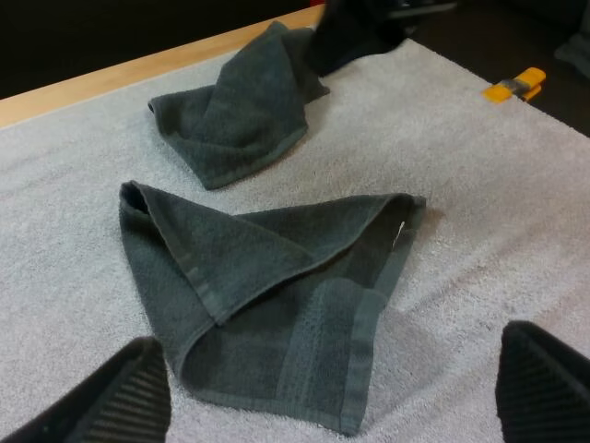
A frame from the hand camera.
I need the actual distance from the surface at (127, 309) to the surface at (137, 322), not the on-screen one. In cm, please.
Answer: Looks like 1.5 centimeters.
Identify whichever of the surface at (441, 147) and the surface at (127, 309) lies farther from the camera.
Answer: The surface at (441, 147) is further.
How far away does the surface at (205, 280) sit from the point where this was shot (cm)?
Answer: It's roughly 45.2 centimeters from the lens.
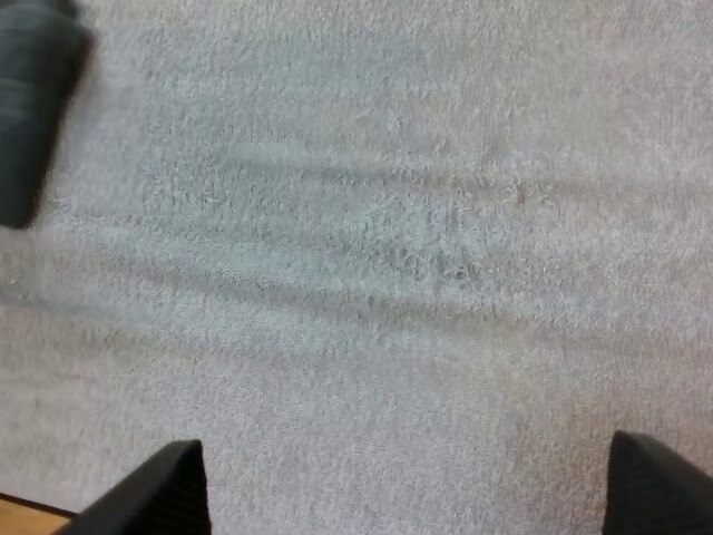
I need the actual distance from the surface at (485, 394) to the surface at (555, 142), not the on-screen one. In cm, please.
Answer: Looks like 10.9 centimeters.
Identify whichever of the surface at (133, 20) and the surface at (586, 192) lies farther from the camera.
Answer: The surface at (133, 20) is further.
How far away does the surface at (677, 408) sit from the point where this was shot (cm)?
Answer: It's roughly 25.6 centimeters from the lens.
